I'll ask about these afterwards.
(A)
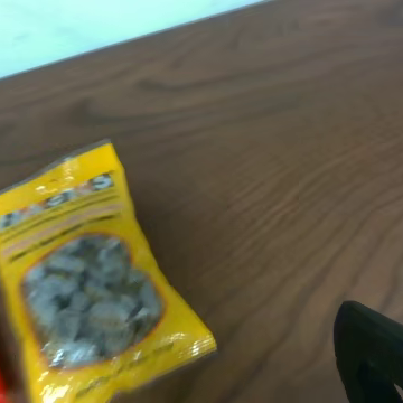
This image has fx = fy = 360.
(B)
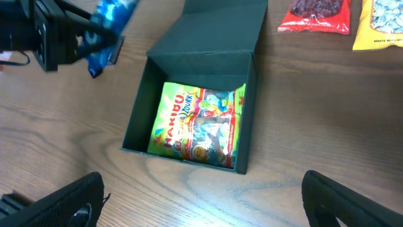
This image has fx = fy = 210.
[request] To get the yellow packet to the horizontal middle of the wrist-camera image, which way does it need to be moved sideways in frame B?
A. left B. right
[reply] A
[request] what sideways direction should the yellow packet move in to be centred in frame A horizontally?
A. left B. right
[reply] B
